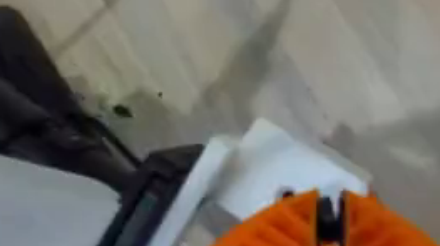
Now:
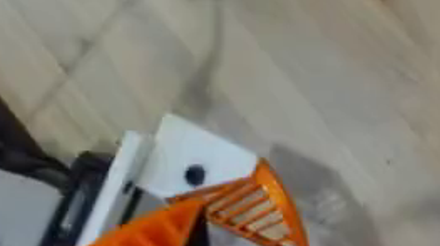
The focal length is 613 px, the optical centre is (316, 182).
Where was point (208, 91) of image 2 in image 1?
[271, 52]
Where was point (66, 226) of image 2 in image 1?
[122, 236]
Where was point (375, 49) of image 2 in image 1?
out of view
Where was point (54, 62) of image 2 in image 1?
out of view
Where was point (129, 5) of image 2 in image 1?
out of view
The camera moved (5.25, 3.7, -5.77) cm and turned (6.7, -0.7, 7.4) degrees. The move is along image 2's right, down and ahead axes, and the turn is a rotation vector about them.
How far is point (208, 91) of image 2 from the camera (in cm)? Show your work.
Same point in image 1: (271, 52)
Lens distortion: small
With the camera's turn undone = (271, 52) rotated by (-6.7, 0.7, -7.4) degrees = (268, 132)
Shift in x = 268 - 208 = 60 px
Pixels from centre = 268 - 316 = -48 px
Depth = (focal length × move right - pixels from centre × move ahead) / shift = (613 × 5.25 - (-48) × (-5.77)) / 60 = (3218.25 - 276.96) / 60 = 2941.29 / 60 = 49.0 cm
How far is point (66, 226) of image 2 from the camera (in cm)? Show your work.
Same point in image 1: (122, 236)
Lens distortion: small
With the camera's turn undone = (122, 236) rotated by (-6.7, 0.7, -7.4) degrees = (140, 333)
Shift in y = 333 - 226 = 107 px
Pixels from centre = 333 - 182 = 151 px
Depth = (focal length × move down - pixels from centre × move ahead) / shift = (613 × 3.7 - 151 × (-5.77)) / 107 = (2268.1 - (-871.27)) / 107 = 3139.37 / 107 = 29.3 cm
